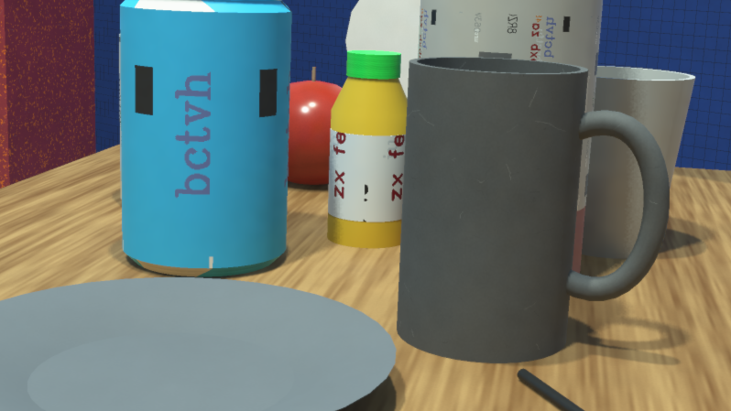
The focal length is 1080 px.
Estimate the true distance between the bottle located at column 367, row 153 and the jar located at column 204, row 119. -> 0.109 m.
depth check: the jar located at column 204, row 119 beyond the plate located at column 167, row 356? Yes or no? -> Yes.
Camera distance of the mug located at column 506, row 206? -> 0.413 m.
